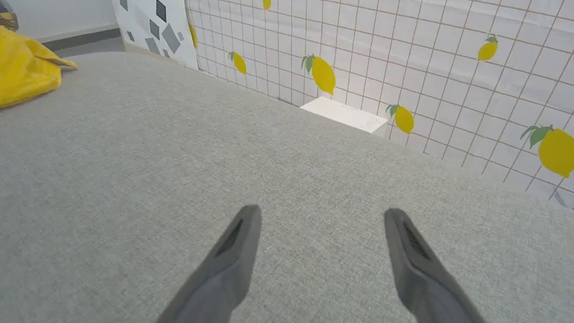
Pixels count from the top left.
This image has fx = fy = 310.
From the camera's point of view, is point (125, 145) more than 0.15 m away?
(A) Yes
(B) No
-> A
